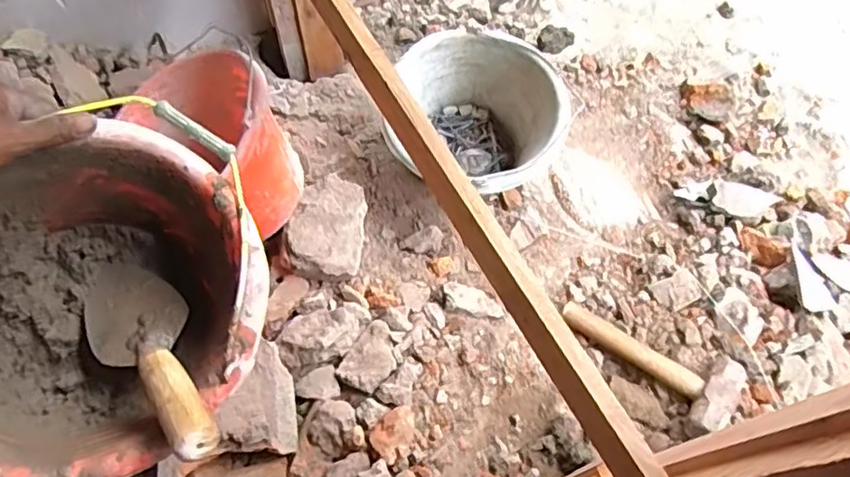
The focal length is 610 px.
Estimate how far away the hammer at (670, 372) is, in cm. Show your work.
Edges: (561, 314), (747, 379)
Actual size parallel to the image plane ≈ 26.8 cm
Apparent size = √((747 - 561)² + (379 - 314)²) = 197 px
Depth = focal length · actual size / apparent size = 610 · 26.8 / 197 = 83.0 cm
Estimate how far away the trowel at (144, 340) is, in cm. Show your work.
Edges: (90, 286), (219, 440)
Actual size parallel to the image plane ≈ 17.8 cm
Apparent size = √((219 - 90)² + (440 - 286)²) = 201 px
Depth = focal length · actual size / apparent size = 610 · 17.8 / 201 = 54.0 cm
